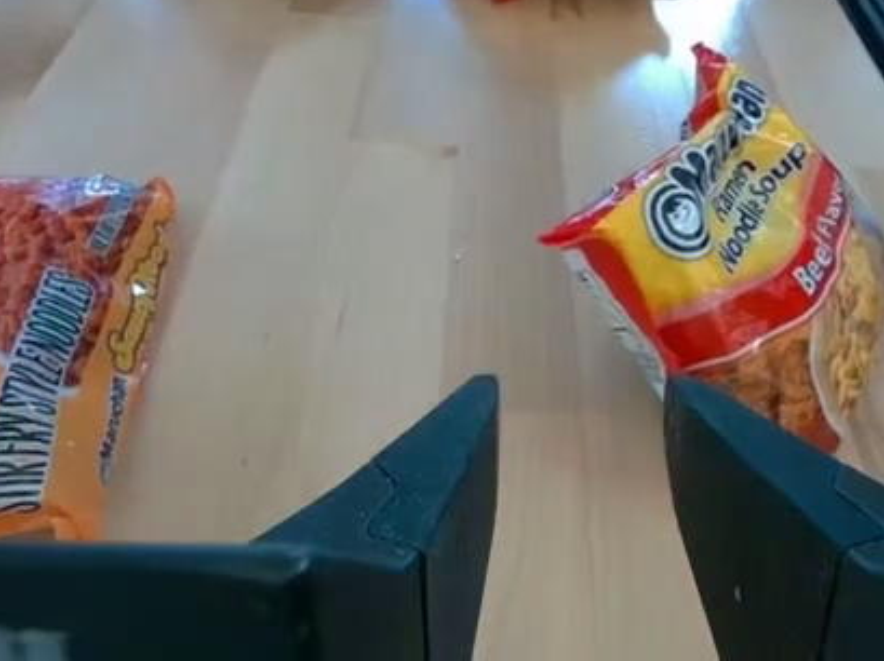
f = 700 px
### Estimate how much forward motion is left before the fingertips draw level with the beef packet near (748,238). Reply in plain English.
The forward offset of the beef packet near (748,238) from the gripper's fingertips along the tool axis is 11.1 cm.

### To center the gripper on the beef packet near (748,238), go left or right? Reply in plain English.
The beef packet near (748,238) is positioned to the gripper's right.

